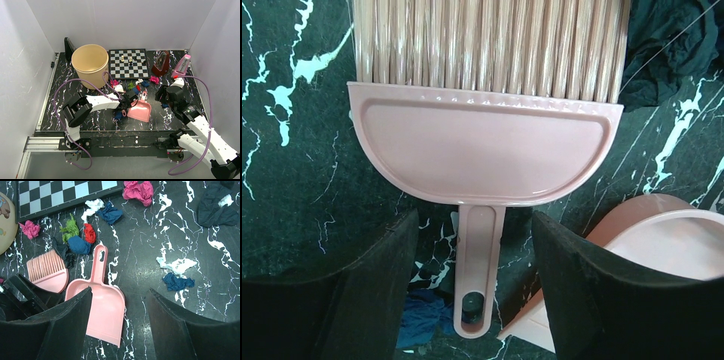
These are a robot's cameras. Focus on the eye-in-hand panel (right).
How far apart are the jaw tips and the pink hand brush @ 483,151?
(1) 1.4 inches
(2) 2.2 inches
1
